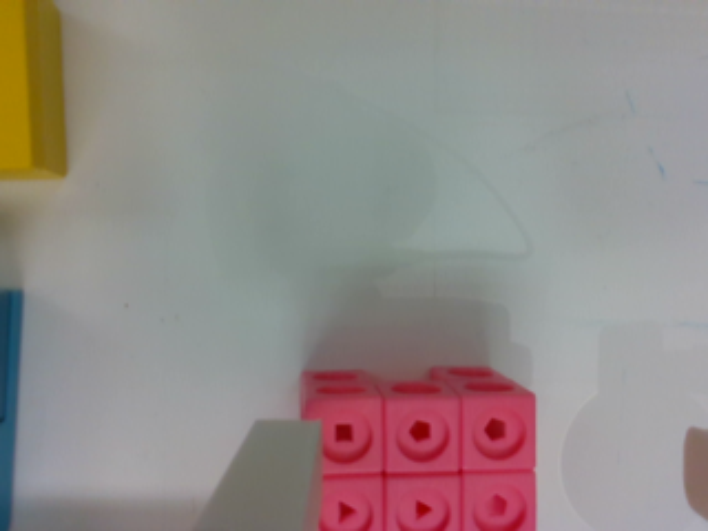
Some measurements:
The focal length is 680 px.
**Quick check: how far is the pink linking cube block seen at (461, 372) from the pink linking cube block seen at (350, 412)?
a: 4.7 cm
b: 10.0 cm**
a

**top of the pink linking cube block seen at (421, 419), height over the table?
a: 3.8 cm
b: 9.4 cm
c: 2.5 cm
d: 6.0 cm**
a

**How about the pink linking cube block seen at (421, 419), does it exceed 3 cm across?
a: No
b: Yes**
a

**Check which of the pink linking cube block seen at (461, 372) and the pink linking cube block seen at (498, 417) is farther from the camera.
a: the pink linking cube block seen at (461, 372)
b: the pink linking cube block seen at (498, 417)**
a

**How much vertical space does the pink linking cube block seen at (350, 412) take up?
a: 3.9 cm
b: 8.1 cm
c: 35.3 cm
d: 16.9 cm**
a

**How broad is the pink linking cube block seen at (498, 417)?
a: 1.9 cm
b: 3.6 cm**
a

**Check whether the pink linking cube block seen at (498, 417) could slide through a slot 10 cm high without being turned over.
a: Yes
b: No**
a

